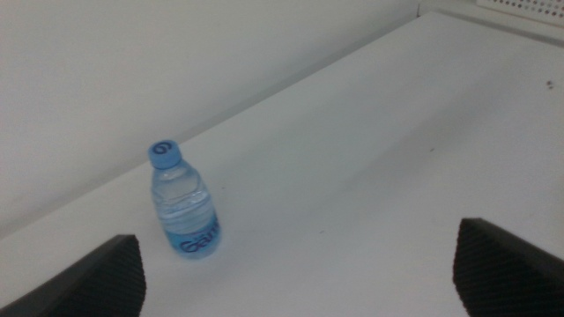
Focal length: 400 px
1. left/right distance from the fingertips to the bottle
11.2 cm left
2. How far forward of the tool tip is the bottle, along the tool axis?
28.6 cm
